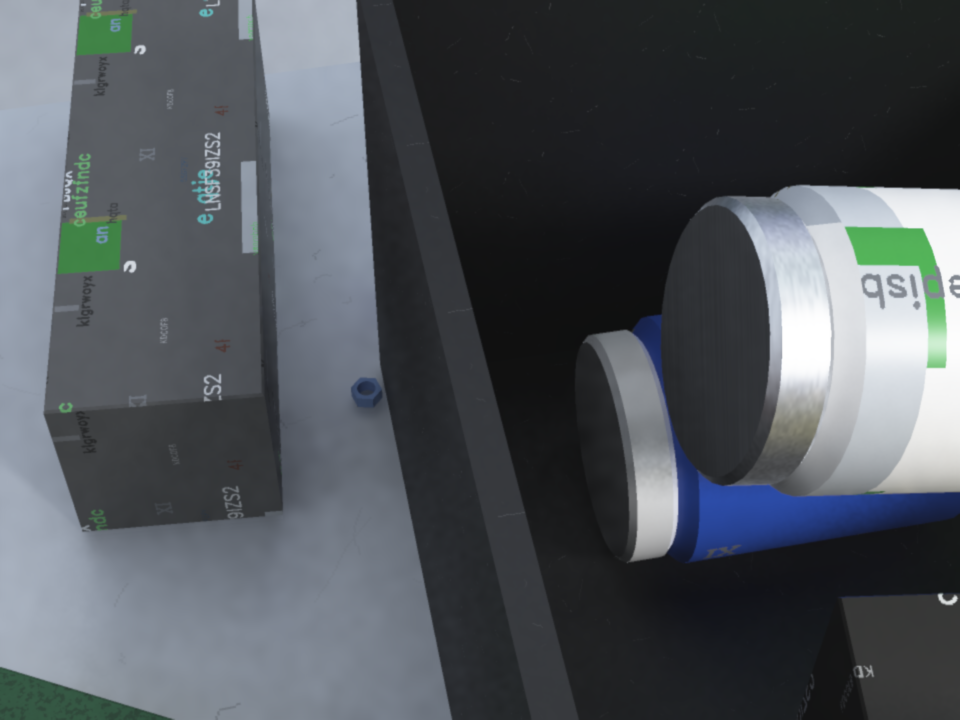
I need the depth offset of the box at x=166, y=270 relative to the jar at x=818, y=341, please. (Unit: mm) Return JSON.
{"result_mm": 176}
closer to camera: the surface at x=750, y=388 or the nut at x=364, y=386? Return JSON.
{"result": "surface at x=750, y=388"}
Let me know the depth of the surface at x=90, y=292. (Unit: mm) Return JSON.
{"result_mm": 507}
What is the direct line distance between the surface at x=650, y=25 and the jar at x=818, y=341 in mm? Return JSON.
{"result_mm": 161}
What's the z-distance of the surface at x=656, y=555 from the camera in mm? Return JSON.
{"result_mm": 486}
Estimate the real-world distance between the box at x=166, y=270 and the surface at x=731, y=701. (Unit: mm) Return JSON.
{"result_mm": 225}
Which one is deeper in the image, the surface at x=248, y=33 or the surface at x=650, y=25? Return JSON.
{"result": "surface at x=248, y=33"}
